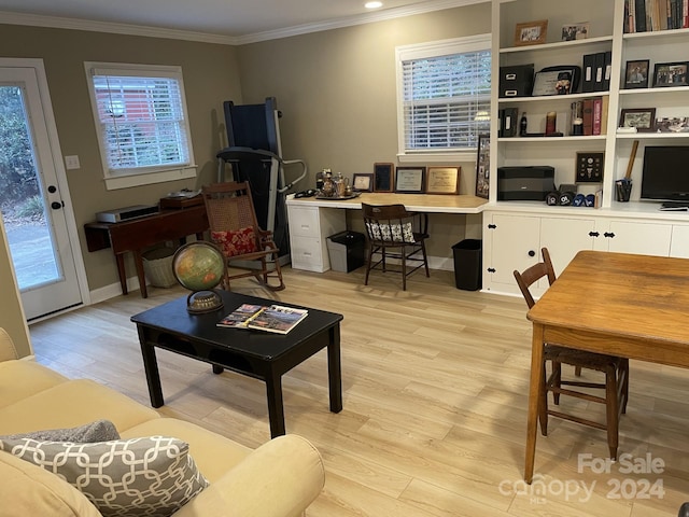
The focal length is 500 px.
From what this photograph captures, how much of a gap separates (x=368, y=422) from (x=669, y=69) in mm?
3148

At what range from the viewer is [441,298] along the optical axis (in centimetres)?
420

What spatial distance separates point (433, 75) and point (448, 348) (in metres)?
2.63

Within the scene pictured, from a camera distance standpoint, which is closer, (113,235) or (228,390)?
(228,390)

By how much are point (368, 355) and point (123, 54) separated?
365 centimetres

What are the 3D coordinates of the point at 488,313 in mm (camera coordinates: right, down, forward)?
(1096, 423, 3834)

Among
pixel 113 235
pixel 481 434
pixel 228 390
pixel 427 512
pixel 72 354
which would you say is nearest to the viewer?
pixel 427 512

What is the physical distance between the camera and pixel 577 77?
380 cm

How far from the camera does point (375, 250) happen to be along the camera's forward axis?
498cm

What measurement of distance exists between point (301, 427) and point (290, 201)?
297 cm

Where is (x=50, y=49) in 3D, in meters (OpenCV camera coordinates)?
(-2.43, -1.73, 4.16)

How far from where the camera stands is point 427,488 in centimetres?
208

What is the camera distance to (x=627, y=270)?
7.31 ft

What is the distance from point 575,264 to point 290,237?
11.1 ft

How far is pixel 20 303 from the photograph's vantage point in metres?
3.28

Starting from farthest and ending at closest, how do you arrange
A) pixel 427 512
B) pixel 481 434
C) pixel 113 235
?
pixel 113 235
pixel 481 434
pixel 427 512

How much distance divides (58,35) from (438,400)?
418 cm

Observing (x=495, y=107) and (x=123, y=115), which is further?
(x=123, y=115)

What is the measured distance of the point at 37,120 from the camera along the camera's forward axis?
410cm

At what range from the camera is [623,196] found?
149 inches

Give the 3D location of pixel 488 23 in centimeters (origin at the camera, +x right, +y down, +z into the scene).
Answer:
(120, -197, 420)

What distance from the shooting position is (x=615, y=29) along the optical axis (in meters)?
3.41

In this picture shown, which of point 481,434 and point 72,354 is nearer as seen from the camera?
point 481,434
